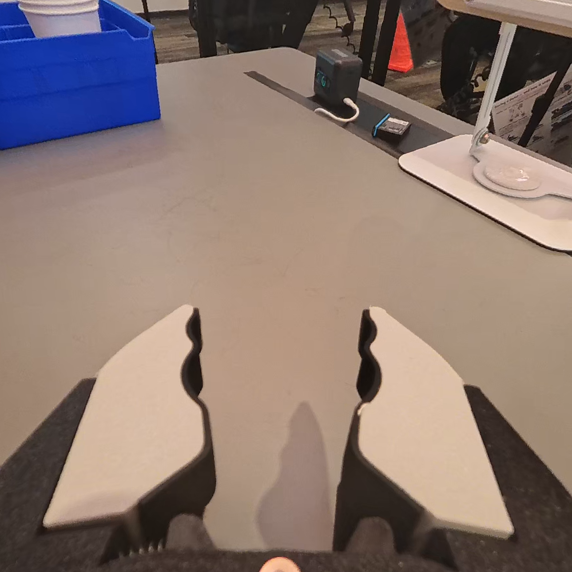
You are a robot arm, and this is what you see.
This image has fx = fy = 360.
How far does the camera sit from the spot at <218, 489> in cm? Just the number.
18.1
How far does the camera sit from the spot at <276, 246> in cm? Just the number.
34.3
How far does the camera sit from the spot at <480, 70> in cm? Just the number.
262.5
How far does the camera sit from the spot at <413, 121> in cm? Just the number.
57.6
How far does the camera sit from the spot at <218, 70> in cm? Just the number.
71.7
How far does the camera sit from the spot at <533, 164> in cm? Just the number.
47.4
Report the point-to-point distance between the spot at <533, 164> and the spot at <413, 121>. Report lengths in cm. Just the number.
18.2
